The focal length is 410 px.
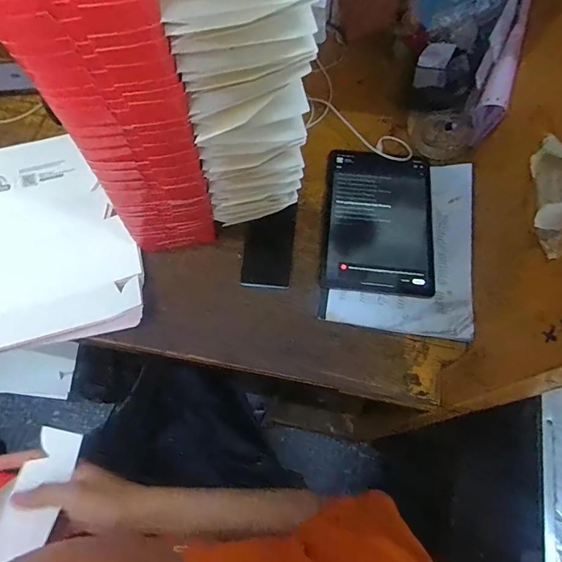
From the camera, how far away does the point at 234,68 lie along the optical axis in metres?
0.366

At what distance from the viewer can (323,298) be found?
1.955 ft

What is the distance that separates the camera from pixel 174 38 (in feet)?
1.066

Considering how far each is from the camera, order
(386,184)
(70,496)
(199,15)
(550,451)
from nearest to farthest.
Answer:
1. (199,15)
2. (70,496)
3. (550,451)
4. (386,184)

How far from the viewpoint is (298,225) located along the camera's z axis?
645 millimetres

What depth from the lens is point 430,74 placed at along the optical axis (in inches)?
26.36

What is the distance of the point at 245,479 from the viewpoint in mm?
634

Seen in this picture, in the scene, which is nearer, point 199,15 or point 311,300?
point 199,15

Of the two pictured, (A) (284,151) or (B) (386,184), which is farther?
(B) (386,184)

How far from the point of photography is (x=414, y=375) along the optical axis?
545 mm

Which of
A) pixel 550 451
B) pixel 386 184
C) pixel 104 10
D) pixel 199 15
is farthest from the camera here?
pixel 386 184

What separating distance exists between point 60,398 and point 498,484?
108.9 cm

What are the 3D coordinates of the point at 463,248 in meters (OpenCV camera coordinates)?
(0.261, -0.047, 0.589)

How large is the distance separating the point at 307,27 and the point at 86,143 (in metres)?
0.230

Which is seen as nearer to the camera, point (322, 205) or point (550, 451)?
point (550, 451)

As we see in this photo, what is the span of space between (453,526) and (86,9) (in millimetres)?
714

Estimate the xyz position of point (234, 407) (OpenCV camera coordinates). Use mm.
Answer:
(-78, 212, 691)

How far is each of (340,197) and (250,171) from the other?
20.0 cm

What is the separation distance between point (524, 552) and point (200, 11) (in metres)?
0.644

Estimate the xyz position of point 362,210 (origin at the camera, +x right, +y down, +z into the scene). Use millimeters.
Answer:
(126, -109, 639)

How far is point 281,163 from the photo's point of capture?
50.3cm

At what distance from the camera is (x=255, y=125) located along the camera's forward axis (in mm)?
433

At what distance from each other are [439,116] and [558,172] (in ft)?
1.063
